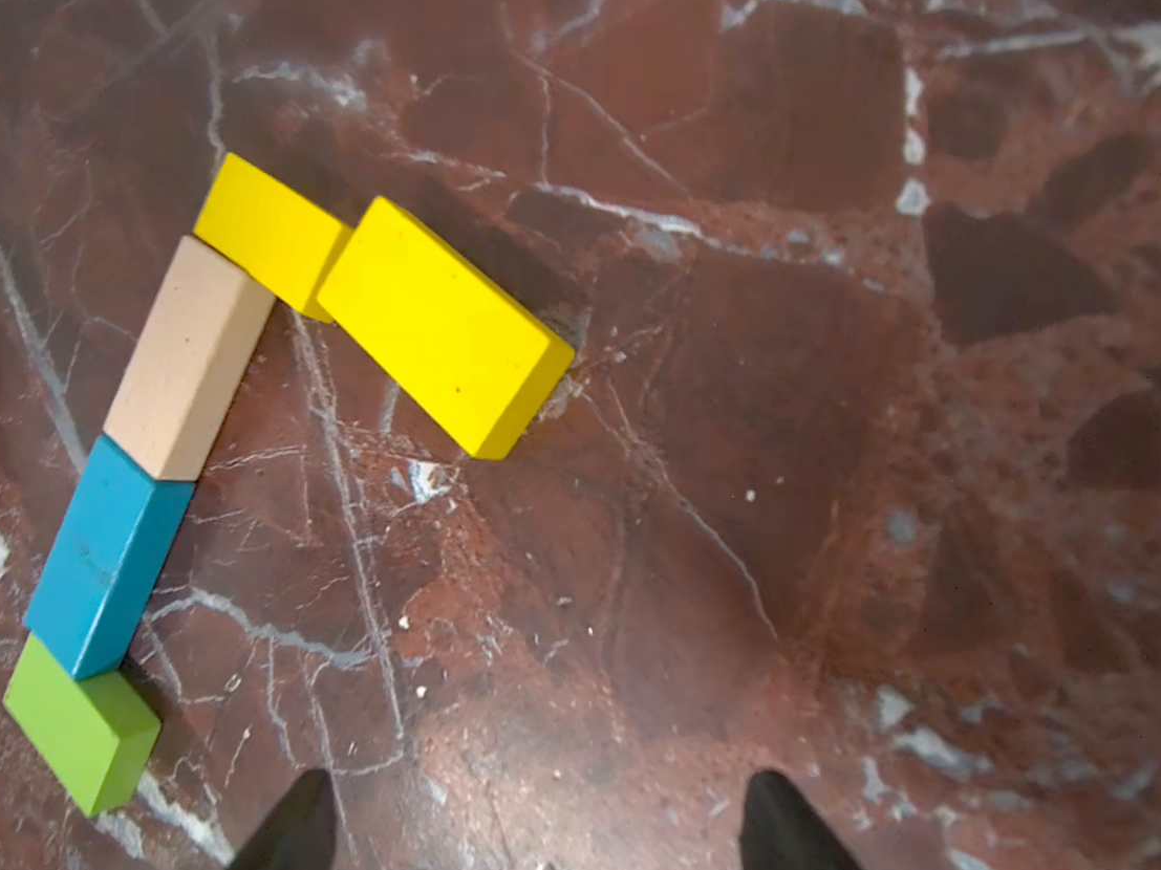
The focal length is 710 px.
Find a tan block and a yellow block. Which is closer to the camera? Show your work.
Tan block: pixel (206, 319), depth ~ 19.5 cm
Yellow block: pixel (450, 335), depth ~ 16.0 cm
Comparison: 16.0 < 19.5
Closer: yellow block
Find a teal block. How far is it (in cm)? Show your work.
Pixel: (122, 519)
Opposite edges: (62, 667), (143, 470)
Size in pixels = sqrt((143 - 62)**2 + (667 - 470)**2) = 213 px
Real size ~ 5.9 cm
Depth = focal length * real size / size in pixels = 710 * 5.9 / 213 = 19.7 cm
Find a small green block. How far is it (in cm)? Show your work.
Pixel: (93, 729)
Opposite edges: (25, 643), (137, 786)
Size in pixels = sqrt((137 - 25)**2 + (786 - 643)**2) = 182 px
Real size ~ 5.4 cm
Depth = focal length * real size / size in pixels = 710 * 5.4 / 182 = 21.1 cm
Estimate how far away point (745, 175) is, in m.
0.151
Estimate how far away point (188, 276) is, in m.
0.200
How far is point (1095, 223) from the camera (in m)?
0.124
